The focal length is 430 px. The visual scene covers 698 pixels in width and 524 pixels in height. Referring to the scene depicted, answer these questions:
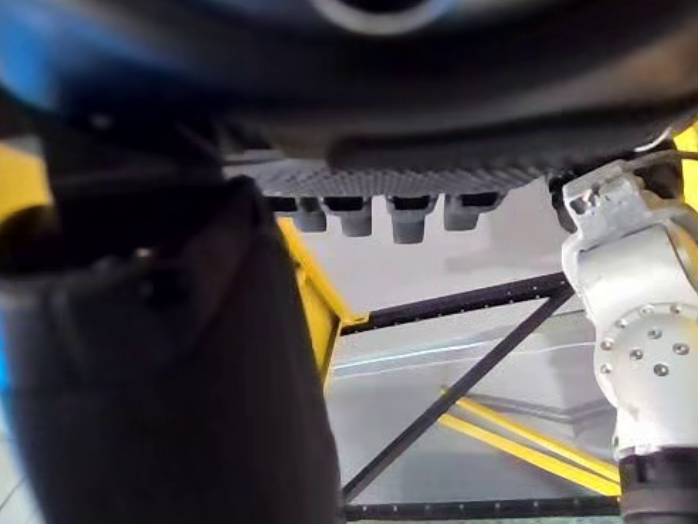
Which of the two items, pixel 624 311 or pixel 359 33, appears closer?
pixel 359 33

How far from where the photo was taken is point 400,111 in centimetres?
5.0

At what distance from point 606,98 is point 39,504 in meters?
0.087

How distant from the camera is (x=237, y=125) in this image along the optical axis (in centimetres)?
5.1

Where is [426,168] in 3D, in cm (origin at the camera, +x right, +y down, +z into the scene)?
(1.1, -1.3, 6.1)

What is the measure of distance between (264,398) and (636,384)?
0.230m

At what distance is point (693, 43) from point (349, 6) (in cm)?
4.0

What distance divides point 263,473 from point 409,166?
0.048 meters

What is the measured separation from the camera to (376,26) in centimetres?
4.6

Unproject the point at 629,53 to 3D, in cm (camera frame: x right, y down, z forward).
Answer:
(3.1, -2.3, 4.8)

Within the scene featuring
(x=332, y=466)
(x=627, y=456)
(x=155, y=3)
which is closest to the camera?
(x=155, y=3)

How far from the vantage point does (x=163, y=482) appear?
0.052 metres

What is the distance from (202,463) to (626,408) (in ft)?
0.783

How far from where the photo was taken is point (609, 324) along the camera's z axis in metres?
0.252

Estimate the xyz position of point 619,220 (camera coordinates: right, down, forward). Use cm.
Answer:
(17.1, -2.6, 27.4)

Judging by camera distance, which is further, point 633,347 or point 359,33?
point 633,347

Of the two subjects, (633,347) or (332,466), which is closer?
(332,466)

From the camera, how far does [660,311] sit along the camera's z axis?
0.237 metres

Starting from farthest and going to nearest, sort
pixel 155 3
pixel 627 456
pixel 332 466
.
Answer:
pixel 627 456 > pixel 332 466 > pixel 155 3

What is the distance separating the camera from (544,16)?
45mm

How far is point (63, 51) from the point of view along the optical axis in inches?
1.86

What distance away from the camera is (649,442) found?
20.7cm
